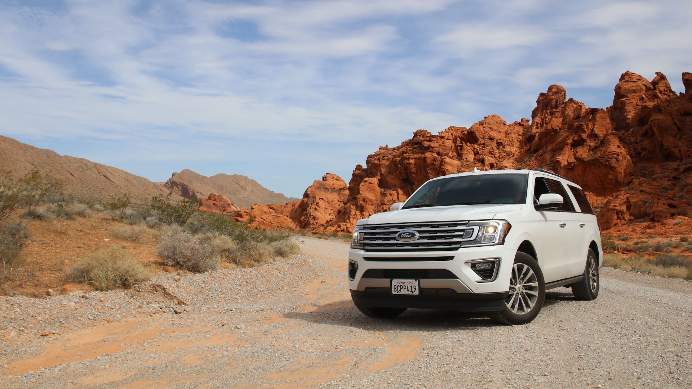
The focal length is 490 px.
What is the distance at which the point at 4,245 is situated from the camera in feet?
29.5

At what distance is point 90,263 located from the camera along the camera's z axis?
895 centimetres

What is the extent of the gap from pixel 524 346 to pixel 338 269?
11.8m

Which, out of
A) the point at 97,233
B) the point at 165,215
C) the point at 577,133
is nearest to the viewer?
the point at 97,233

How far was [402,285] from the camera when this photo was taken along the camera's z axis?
598cm

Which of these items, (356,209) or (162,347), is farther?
(356,209)

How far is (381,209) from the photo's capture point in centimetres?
5384

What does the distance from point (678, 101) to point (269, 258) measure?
4441 cm

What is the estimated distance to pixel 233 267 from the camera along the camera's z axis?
12492 mm

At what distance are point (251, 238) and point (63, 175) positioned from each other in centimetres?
7182

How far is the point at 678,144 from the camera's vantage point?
130ft

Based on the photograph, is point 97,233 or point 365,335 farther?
point 97,233

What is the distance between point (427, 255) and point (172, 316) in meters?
4.49

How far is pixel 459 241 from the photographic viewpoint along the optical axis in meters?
5.76

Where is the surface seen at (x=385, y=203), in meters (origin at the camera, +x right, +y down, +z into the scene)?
(4.35, 1.00, 53.81)

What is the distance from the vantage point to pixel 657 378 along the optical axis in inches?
158

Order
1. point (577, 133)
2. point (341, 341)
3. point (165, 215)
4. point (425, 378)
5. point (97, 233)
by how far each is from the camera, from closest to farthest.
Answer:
point (425, 378), point (341, 341), point (97, 233), point (165, 215), point (577, 133)

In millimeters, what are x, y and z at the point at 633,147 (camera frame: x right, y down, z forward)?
(24497, -3973, 41969)

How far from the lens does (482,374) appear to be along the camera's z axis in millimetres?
4109

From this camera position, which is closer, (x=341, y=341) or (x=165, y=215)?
(x=341, y=341)

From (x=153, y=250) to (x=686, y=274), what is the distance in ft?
49.7

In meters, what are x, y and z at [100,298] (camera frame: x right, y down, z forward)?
(-4.00, 1.68, 8.01)

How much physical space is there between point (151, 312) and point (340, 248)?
66.9 ft
